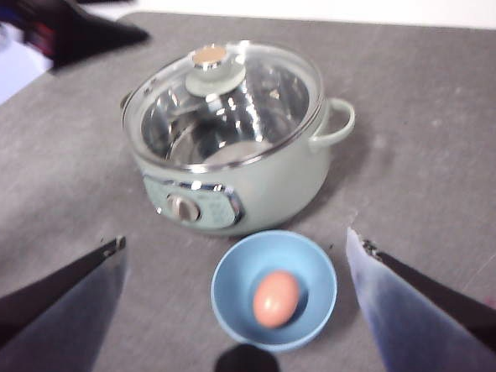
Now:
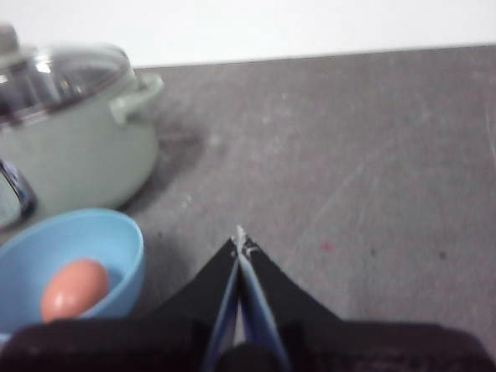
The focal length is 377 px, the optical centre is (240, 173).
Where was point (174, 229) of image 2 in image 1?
[344, 243]
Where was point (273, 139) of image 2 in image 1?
[443, 153]
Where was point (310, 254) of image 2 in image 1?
hidden
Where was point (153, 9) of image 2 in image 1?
out of view
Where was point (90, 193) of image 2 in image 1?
[281, 208]
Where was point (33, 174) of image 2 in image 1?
[247, 197]
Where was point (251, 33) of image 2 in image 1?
out of view
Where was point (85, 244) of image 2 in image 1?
[277, 252]
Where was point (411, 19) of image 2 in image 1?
out of view
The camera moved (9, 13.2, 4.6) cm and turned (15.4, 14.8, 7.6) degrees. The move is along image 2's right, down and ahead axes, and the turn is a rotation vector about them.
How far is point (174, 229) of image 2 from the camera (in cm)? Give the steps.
Same point in image 1: (344, 243)
Lens distortion: small
Corrected for the turn = (344, 243) rotated by (-15.4, -14.8, -7.6) degrees = (264, 342)
Shift in y = 342 - 229 = 113 px
Pixels from centre = 342 - 173 = 169 px
Depth = (focal length * move down - pixels from centre * move ahead) / shift = (377 * 13.2 - 169 * 4.6) / 113 = (4976.4 - 777.4) / 113 = 4199 / 113 = 37.2 cm
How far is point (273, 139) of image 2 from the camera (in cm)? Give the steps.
Same point in image 1: (443, 153)
Lens distortion: small
Corrected for the turn = (443, 153) rotated by (-15.4, -14.8, -7.6) degrees = (335, 234)
Shift in y = 234 - 139 = 95 px
Pixels from centre = 234 - 173 = 61 px
Depth = (focal length * move down - pixels from centre * move ahead) / shift = (377 * 13.2 - 61 * 4.6) / 95 = (4976.4 - 280.6) / 95 = 4695.8 / 95 = 49.4 cm
